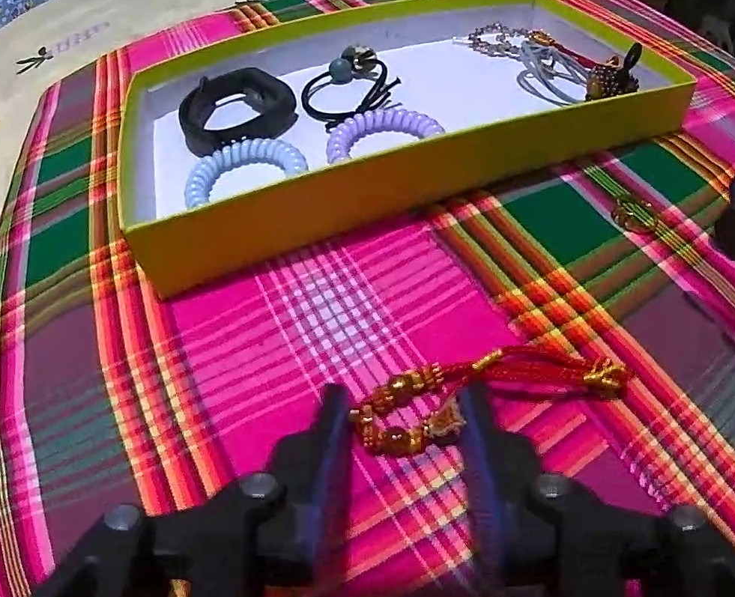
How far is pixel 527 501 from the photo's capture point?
0.07 meters

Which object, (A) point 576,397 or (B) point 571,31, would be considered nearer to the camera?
(A) point 576,397

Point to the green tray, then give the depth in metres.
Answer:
(407, 200), 0.165 metres

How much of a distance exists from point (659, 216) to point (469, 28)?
192mm

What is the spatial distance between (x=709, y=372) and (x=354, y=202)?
13.8 cm

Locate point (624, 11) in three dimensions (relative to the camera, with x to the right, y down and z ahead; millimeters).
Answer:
(246, -279, 333)

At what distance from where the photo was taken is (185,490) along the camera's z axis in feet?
0.38

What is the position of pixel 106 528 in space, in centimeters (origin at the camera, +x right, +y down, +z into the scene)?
(-4.7, 4.1, 6.5)

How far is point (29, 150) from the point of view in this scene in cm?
23.7

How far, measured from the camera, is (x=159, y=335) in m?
0.15

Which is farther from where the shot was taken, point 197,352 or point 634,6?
point 634,6

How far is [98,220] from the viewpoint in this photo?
0.19 meters

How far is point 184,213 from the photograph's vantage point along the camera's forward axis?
0.13 m

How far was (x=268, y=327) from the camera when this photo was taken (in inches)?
5.79

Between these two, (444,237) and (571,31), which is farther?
(571,31)

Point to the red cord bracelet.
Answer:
[533, 373]

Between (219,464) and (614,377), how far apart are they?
12.0 centimetres

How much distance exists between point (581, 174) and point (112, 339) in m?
0.20

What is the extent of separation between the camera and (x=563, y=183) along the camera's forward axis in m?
0.18
